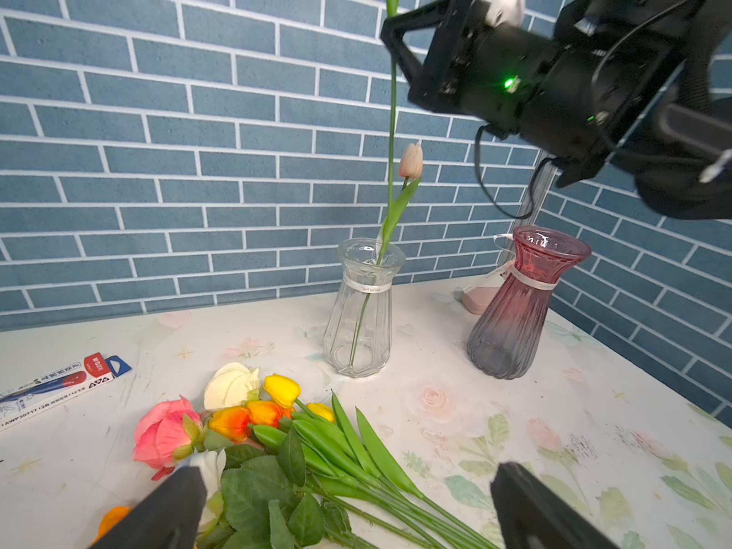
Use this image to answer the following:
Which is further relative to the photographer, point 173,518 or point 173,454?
point 173,454

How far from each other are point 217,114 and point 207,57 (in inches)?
2.51

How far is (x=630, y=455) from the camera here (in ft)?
1.423

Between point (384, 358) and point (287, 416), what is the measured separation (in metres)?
0.169

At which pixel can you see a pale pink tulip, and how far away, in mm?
(411, 159), 408 mm

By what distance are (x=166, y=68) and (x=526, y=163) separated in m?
0.766

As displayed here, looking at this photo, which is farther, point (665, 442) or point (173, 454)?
point (665, 442)

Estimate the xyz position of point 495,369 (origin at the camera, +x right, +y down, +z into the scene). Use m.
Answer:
(0.210, 0.148, 0.509)

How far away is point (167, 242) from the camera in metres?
0.500

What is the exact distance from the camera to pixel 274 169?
0.528m

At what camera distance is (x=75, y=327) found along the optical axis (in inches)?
17.81

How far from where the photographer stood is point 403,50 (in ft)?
0.817

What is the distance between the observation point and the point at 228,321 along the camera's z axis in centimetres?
52.8

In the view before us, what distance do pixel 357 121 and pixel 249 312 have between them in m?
0.378

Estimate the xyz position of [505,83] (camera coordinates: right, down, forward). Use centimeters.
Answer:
(9.1, -11.6, 21.6)

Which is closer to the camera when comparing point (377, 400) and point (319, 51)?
point (377, 400)

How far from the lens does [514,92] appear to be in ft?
0.705

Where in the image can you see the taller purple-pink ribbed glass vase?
[520, 309]

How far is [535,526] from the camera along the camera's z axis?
2.78 inches
